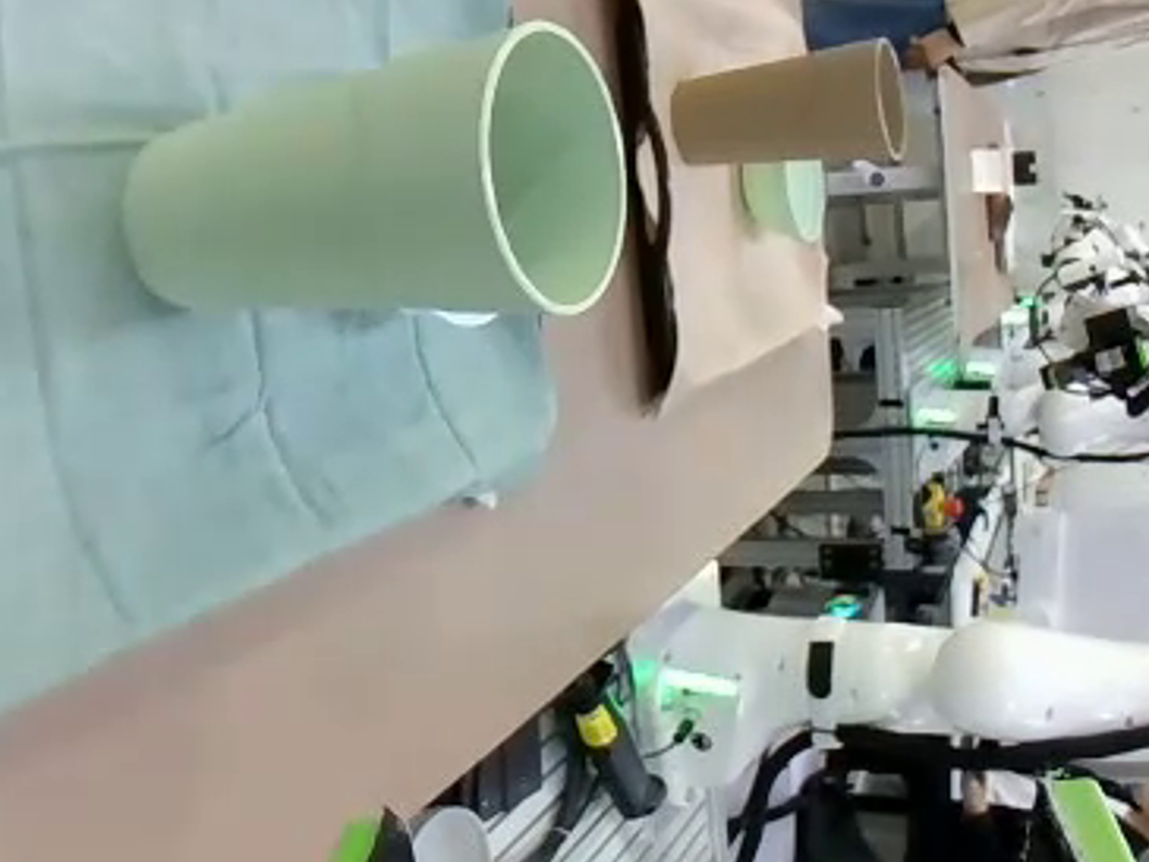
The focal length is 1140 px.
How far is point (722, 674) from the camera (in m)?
1.115
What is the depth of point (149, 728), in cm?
38.5
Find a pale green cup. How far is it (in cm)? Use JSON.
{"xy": [448, 177], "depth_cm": 29.5}
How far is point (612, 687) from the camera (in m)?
0.975
